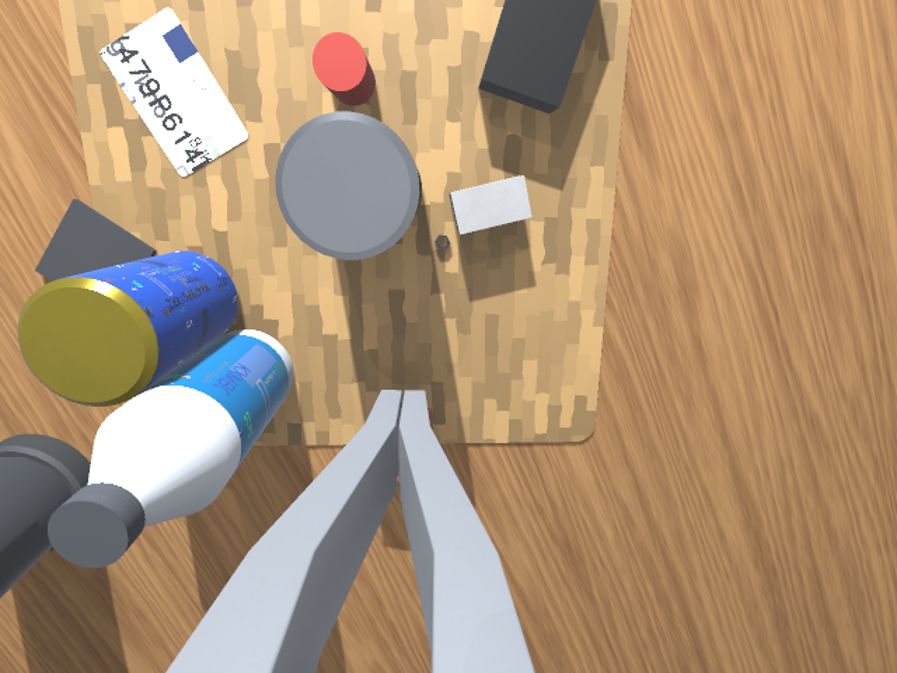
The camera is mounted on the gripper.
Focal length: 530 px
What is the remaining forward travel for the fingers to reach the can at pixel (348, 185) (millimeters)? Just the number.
90

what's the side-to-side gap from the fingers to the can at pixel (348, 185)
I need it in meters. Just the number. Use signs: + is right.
-0.029

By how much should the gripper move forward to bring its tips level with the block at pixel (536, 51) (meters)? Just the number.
0.187

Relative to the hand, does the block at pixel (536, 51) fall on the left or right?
right

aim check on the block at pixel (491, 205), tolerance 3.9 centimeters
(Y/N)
N

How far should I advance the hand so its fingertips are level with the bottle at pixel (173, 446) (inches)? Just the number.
2.3

